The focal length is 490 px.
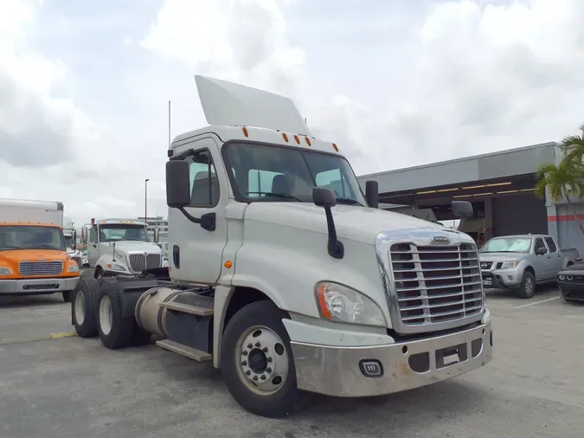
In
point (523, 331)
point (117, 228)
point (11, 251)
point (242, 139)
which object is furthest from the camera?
point (117, 228)

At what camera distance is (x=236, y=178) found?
5.10 metres

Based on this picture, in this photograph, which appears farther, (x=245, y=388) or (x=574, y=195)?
(x=574, y=195)

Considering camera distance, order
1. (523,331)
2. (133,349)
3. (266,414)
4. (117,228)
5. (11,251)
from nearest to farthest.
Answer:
(266,414) → (133,349) → (523,331) → (11,251) → (117,228)

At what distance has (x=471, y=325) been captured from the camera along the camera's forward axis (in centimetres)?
464

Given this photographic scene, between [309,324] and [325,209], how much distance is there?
0.96 m

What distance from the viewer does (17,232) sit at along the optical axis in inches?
517

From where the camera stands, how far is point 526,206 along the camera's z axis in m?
30.2

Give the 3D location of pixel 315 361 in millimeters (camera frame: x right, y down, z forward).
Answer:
(186, 1132, 3934)

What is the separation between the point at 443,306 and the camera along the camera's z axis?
4.24m

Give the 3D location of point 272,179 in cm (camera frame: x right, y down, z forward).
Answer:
(-21, -41, 520)

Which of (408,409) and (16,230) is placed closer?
(408,409)

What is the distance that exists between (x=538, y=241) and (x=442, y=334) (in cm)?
1193

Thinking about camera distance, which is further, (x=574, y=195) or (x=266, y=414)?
(x=574, y=195)

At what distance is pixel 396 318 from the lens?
3.91 meters

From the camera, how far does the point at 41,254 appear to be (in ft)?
41.9

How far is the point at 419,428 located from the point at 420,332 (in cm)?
85

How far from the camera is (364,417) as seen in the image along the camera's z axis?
14.6 feet

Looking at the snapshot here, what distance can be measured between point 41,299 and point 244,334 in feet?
39.9

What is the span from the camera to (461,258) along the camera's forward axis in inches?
179

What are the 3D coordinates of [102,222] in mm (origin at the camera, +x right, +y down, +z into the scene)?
(-6474, 133, 16906)

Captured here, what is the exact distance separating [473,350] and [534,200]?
28.3 metres

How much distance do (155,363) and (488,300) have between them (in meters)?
9.63
